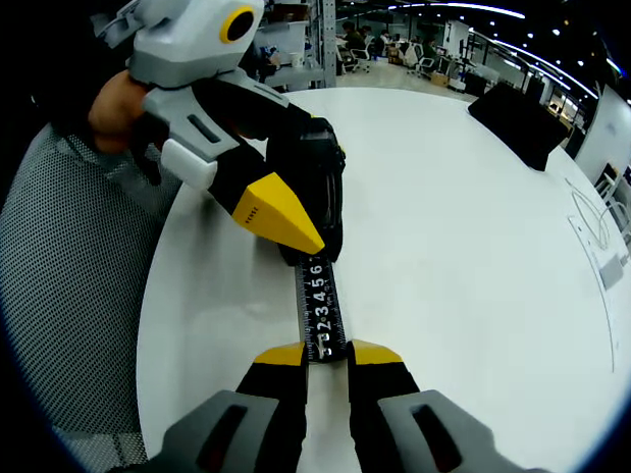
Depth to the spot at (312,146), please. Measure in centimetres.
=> 11.0
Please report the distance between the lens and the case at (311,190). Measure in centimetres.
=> 11.6
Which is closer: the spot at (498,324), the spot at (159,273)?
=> spot at (498,324)
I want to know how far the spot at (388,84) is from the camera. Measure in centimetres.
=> 265.2
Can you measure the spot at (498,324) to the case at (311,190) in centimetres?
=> 17.1
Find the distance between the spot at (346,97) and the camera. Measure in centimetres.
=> 36.9
